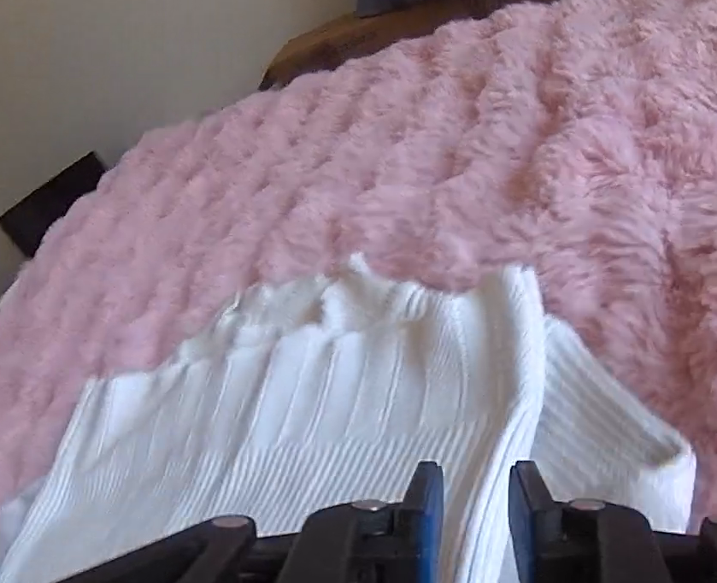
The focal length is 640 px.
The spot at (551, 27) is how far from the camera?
approx. 56.6 cm
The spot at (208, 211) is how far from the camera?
approx. 60.0 cm
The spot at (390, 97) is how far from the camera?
approx. 59.1 cm
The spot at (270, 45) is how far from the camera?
approx. 166.2 cm
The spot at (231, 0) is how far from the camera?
approx. 160.5 cm
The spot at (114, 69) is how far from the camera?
approx. 182.7 cm
